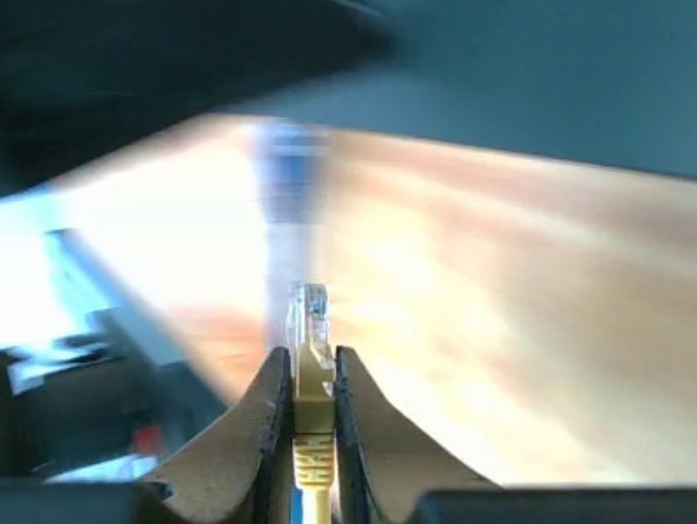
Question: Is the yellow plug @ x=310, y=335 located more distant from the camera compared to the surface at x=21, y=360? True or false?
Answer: False

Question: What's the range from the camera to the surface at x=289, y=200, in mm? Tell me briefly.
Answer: Measured from the camera, the surface at x=289, y=200 is 237mm away.

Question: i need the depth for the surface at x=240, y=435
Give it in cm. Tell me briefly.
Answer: The surface at x=240, y=435 sits 10cm from the camera.

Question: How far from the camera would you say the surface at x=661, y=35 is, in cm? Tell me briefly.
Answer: From the viewpoint of this photo, the surface at x=661, y=35 is 9cm away.

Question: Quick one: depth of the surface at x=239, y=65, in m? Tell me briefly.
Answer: From the viewpoint of this photo, the surface at x=239, y=65 is 0.13m away.

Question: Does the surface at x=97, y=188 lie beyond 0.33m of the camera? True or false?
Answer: True

